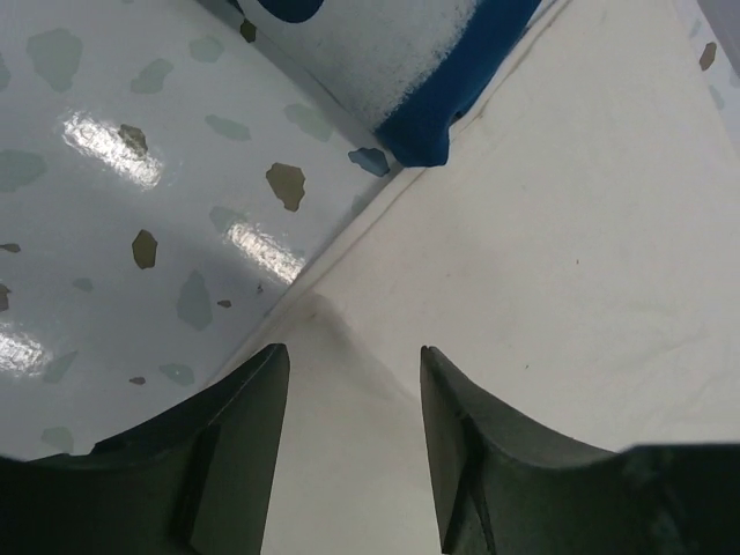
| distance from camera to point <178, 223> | 166 millimeters |
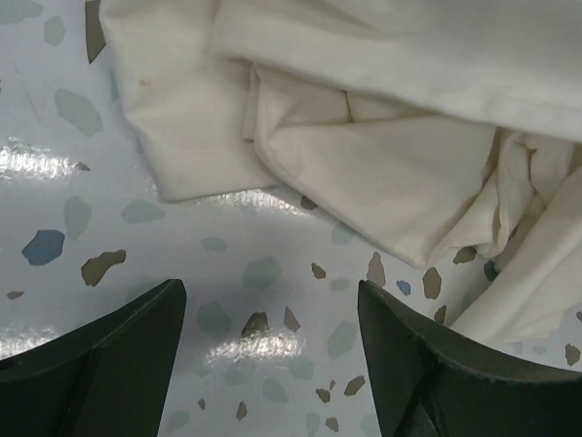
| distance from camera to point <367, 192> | 195 millimeters |
